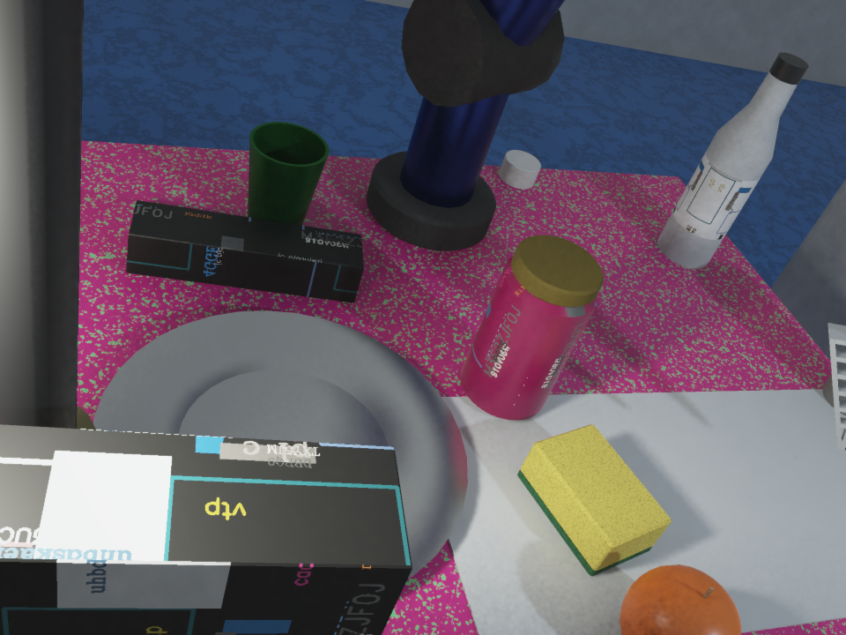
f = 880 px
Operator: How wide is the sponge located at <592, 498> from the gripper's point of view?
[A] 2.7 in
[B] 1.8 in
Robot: A
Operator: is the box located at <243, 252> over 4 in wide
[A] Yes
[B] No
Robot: B
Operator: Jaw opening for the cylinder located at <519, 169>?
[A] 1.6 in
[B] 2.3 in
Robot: A
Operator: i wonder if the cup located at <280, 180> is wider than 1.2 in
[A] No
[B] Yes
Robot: B
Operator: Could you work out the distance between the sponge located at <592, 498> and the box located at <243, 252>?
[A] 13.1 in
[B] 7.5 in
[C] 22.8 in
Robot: A
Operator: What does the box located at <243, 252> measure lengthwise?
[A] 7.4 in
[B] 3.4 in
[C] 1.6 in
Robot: A
